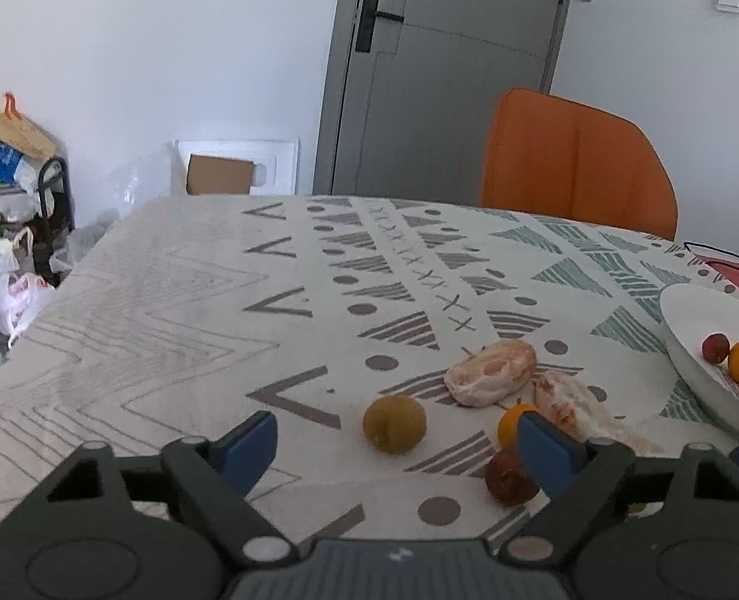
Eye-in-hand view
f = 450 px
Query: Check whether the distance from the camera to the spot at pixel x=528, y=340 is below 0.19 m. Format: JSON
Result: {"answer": false}
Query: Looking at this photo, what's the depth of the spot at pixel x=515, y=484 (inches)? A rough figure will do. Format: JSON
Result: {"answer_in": 7}
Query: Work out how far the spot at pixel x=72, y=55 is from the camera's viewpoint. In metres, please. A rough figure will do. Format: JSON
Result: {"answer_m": 1.19}
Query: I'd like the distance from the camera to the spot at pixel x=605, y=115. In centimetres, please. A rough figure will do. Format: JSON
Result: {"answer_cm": 79}
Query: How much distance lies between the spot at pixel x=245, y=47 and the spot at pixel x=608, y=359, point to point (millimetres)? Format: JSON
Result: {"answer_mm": 1536}
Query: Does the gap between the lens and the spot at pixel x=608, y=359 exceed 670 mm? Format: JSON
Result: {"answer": false}
